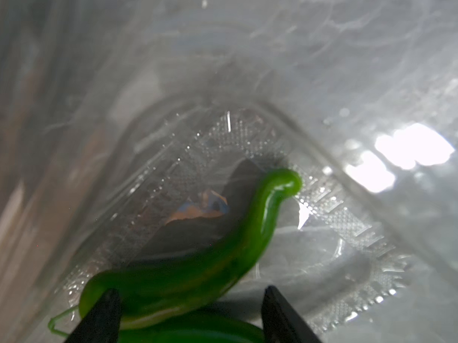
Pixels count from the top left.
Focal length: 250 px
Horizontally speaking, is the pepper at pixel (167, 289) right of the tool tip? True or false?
False.
